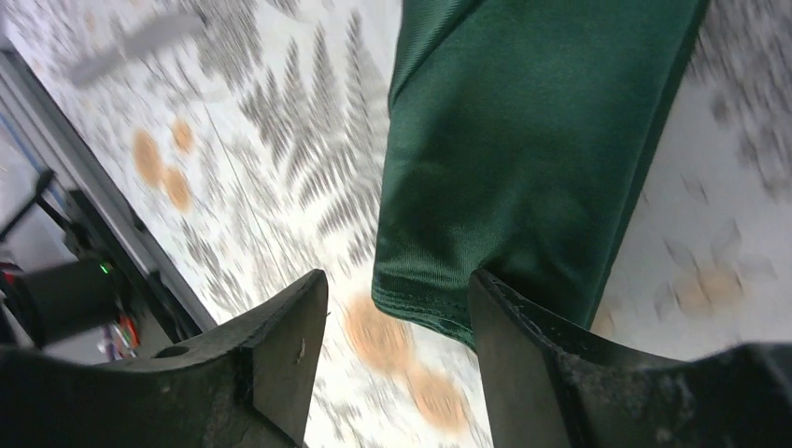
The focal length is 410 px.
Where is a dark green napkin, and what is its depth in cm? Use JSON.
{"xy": [534, 86], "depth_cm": 12.0}
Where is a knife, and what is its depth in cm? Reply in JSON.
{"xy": [169, 27], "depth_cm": 23.2}
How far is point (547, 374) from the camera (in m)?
0.07
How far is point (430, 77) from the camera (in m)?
0.14
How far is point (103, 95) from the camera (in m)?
0.30
